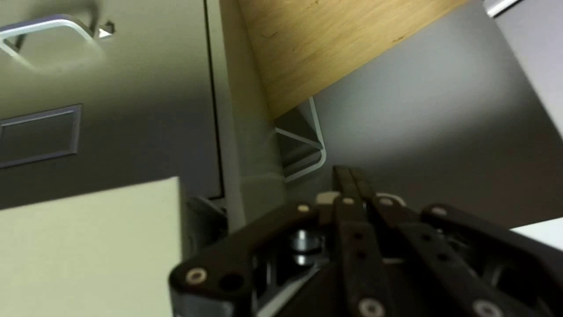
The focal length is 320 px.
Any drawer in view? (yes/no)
yes

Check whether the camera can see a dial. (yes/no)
no

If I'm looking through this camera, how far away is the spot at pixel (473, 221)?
11cm

